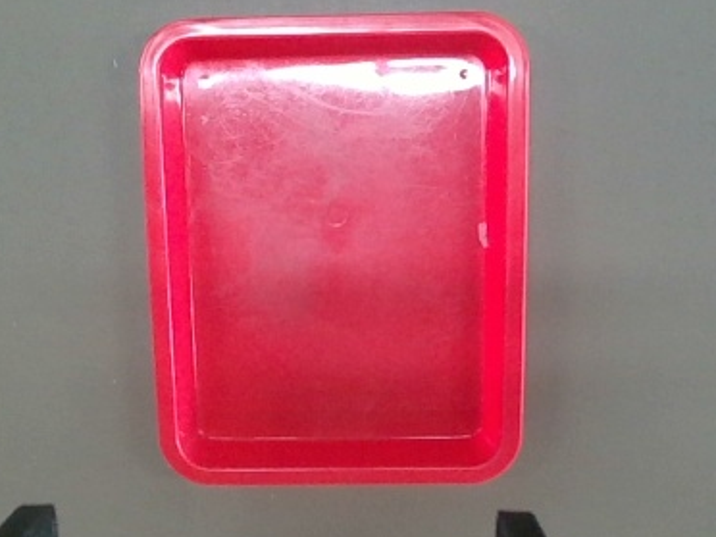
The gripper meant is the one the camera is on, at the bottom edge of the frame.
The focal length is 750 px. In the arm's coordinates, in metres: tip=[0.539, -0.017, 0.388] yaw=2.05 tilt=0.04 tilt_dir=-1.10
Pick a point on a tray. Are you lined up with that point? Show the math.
Tray: pixel (335, 158)
Going straight down, the gripper lands at: (335, 276)
Offset right in the picture ≈ 0.002 m
Offset up in the picture ≈ 0.086 m
Picture right, in the arm's axes = (cos(yaw), sin(yaw)) = (cos(2.05), sin(2.05)) = (-0.461, 0.887)
Picture up, in the arm's axes = (-sin(yaw), cos(yaw)) = (-0.887, -0.461)
Move = offset right × picture right + offset up × picture up = 0.002 × (-0.461, 0.887) + 0.086 × (-0.887, -0.461) = (-0.077, -0.038) m
Goal = tip + move = (0.539, -0.017) + (-0.077, -0.038) = (0.462, -0.055) m
Distance to move = √((-0.077)² + (-0.038)²) = 0.086 m
Lined up (within 0.02 m)? 0.086 ≥ 0.02, so no
